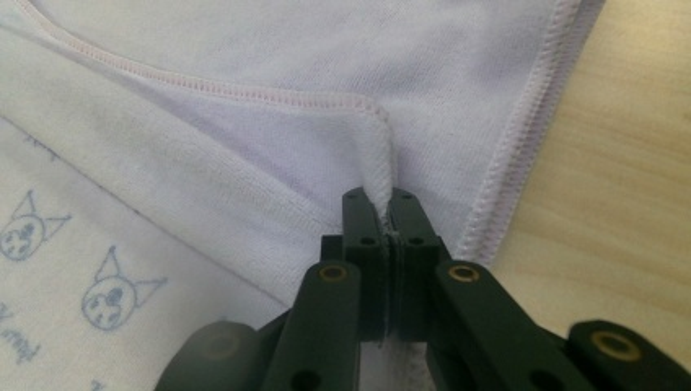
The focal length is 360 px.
Would you say pixel <369, 300> sits under 10 centimetres away from the camera? -> yes
How far does pixel <127, 206> sit from pixel <369, 300>? Use cm. -> 11.2
How far from the camera would you say pixel <152, 220> is? Use cm. -> 13.0
